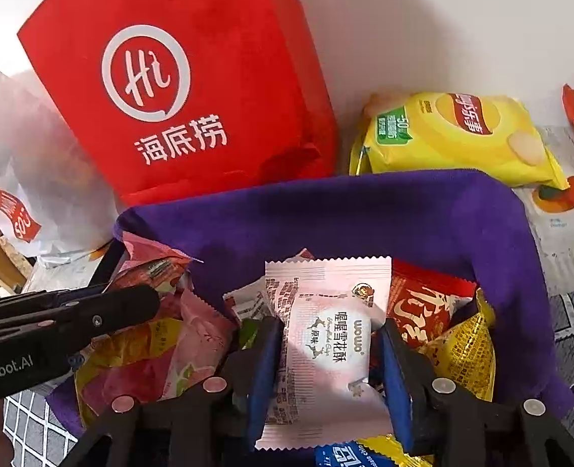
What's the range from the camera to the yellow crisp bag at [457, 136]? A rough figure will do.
21 centimeters
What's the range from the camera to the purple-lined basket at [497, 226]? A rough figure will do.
16 centimeters
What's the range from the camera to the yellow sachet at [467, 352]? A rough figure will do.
9 centimeters
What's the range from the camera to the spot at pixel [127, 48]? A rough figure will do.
18 centimeters
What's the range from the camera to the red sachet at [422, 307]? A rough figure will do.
15 centimeters
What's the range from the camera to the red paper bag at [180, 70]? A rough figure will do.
19 centimeters
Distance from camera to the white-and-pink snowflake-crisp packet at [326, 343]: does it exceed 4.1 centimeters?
yes
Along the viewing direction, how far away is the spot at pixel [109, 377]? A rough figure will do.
13 centimeters
